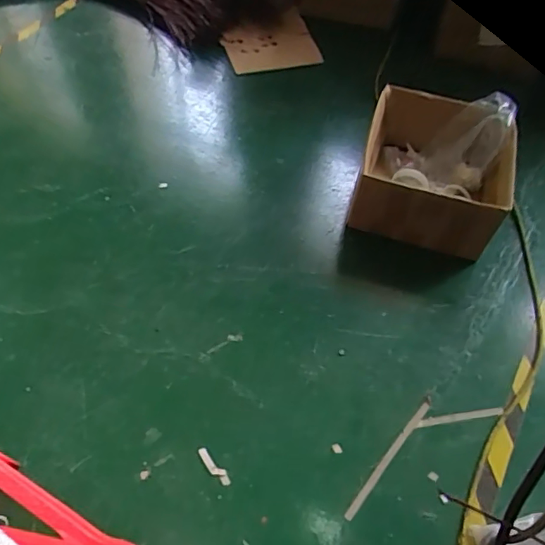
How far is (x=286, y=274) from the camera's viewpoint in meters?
1.14

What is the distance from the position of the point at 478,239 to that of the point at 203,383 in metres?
0.66

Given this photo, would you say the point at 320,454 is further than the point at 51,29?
No

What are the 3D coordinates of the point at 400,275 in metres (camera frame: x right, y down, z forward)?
(0.302, 0.007, 1.229)

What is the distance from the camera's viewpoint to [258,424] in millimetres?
960

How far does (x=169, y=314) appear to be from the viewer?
1.07 m

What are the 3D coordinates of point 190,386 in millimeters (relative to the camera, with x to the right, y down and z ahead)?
(-157, 218, 996)

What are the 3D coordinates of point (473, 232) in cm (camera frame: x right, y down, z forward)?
(43.1, -8.7, 111.6)

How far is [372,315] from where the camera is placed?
1070mm

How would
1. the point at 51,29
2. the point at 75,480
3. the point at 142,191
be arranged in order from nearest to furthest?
1. the point at 75,480
2. the point at 142,191
3. the point at 51,29

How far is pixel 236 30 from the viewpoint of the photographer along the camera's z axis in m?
1.58

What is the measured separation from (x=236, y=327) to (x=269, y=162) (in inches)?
19.08

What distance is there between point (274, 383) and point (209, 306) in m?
0.21

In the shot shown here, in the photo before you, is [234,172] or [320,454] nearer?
[320,454]

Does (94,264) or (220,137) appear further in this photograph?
(220,137)

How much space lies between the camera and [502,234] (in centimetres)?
124.3

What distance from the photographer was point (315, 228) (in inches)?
47.58

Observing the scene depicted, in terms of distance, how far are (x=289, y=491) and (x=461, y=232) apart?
64.2 cm

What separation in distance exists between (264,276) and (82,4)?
129.6 cm

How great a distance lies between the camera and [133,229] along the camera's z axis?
3.950 feet

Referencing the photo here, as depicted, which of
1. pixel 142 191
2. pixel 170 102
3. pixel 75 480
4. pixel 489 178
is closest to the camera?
pixel 75 480

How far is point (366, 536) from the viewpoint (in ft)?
2.81

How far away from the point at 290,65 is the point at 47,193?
0.77 meters
